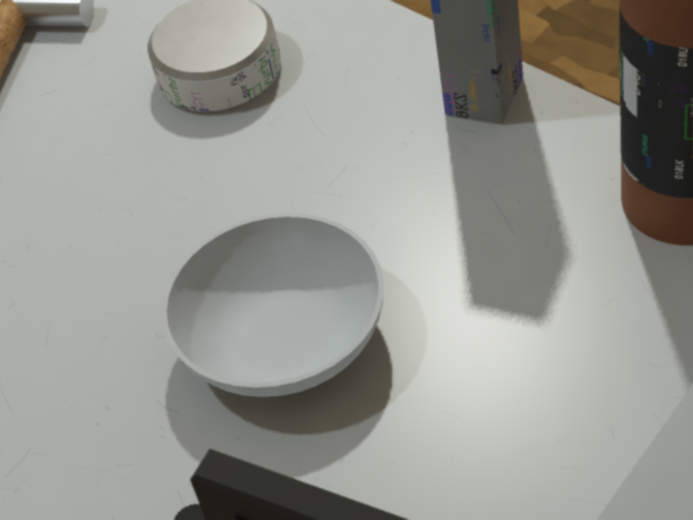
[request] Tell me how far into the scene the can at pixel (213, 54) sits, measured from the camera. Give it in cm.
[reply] Approximately 100 cm
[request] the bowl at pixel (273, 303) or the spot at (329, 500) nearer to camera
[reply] The spot at (329, 500)
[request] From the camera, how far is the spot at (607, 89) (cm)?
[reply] Approximately 201 cm
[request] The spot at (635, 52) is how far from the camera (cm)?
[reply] Approximately 79 cm
